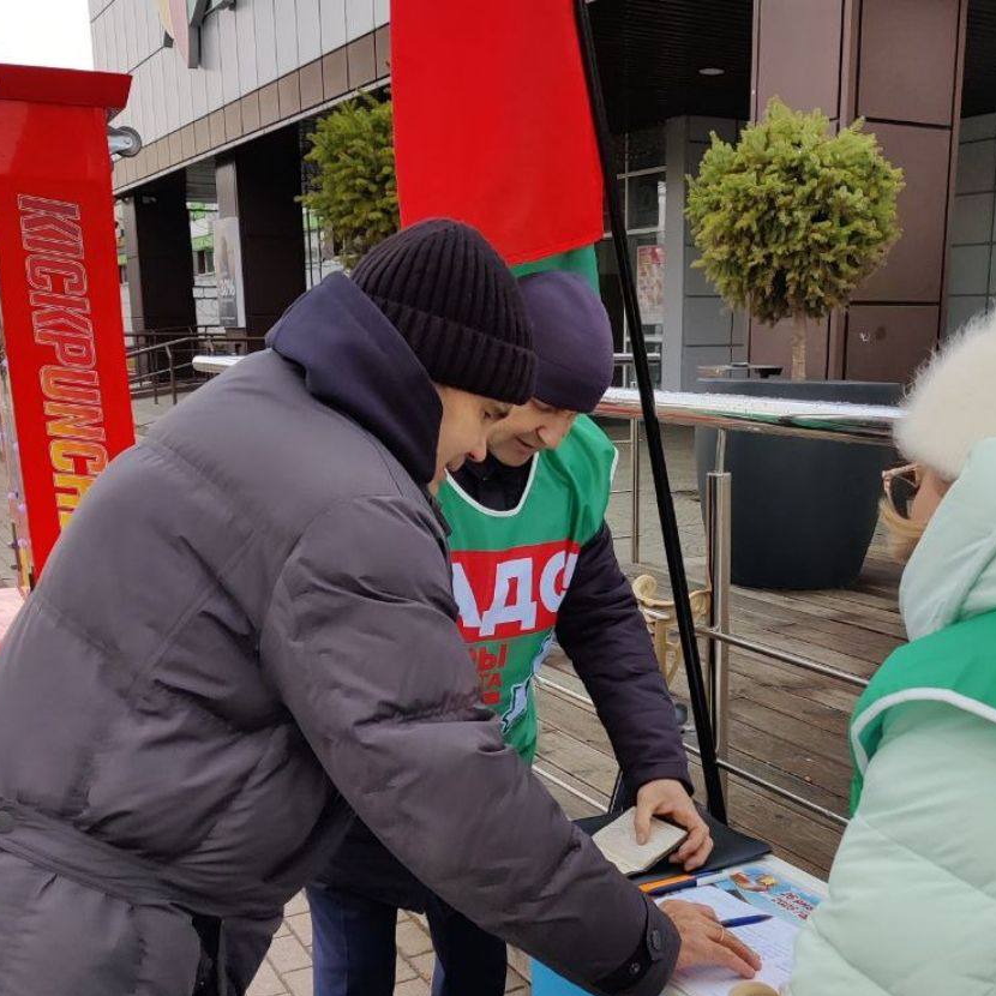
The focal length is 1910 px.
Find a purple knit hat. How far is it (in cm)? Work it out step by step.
Pixel: (568, 340)
Opposite edges: (553, 270), (585, 412)
Span in the image = √((585 - 553)² + (412 - 270)²) = 146 px
Physical span ≈ 20.4 cm
Distance = focal length · physical span / span in the image = 1910 · 20.4 / 146 = 266.9 cm
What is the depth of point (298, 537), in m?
2.067
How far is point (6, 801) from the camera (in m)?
2.108
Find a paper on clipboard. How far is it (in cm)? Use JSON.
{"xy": [754, 936], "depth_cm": 239.6}
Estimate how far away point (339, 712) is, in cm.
206.1
